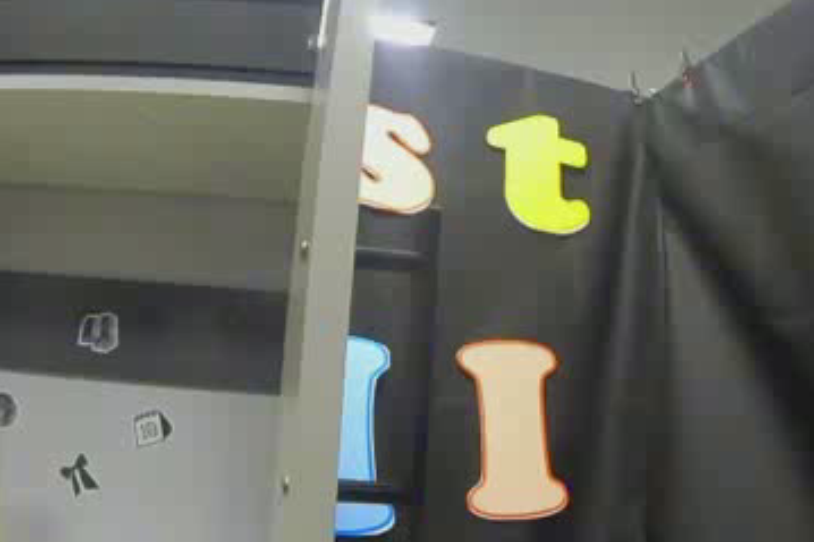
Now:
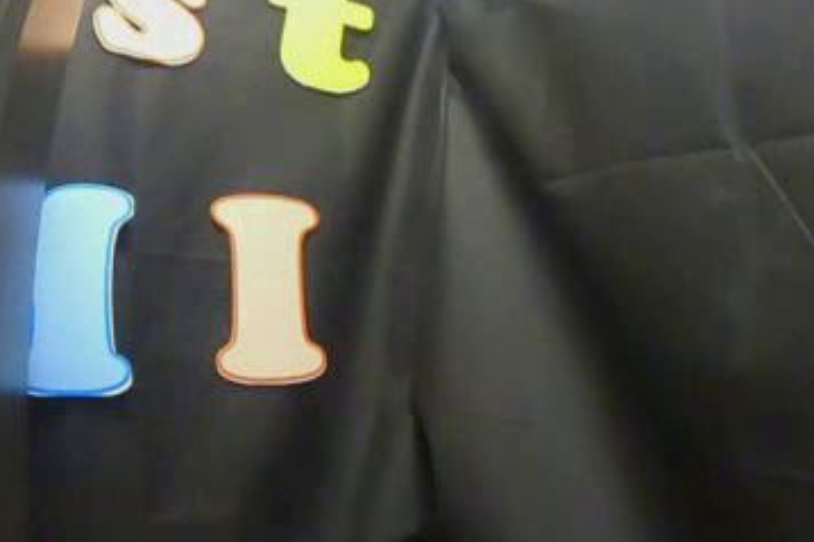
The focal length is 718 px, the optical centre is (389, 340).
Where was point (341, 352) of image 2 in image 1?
[579, 486]
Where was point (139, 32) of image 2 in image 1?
[374, 181]
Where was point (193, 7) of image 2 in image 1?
[419, 152]
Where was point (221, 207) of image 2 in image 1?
[466, 354]
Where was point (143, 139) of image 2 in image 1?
[390, 288]
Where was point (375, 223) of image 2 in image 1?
[605, 361]
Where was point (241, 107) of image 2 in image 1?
[475, 252]
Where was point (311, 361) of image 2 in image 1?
[554, 497]
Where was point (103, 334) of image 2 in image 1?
[367, 478]
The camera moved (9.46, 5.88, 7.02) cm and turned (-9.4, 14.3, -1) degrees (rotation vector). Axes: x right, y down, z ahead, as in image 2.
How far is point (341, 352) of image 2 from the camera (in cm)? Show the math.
Same point in image 1: (579, 486)
Lens distortion: too large to triangulate
Depth by eye ≈ 109.7 cm
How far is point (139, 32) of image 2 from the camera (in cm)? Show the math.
Same point in image 1: (374, 181)
Lens distortion: too large to triangulate
Depth by eye ≈ 92.6 cm
